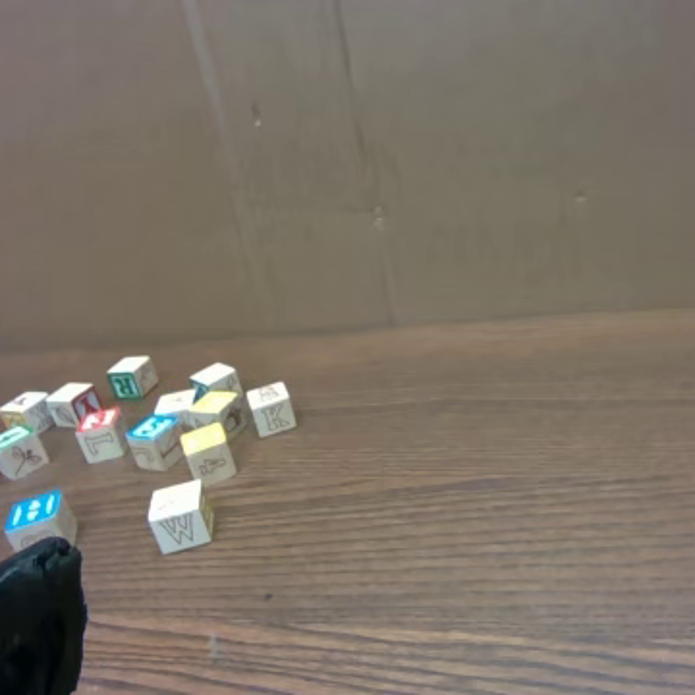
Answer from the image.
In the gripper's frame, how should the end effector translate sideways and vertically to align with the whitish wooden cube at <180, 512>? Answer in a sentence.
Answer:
The sideways and vertical offset from the gripper's axis to the whitish wooden cube at <180, 512> is 141 millimetres to the left and 179 millimetres down.
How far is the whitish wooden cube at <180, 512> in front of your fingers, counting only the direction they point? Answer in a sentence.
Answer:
Only counting the approach direction, the whitish wooden cube at <180, 512> is forward of the fingertip plane by 231 millimetres.
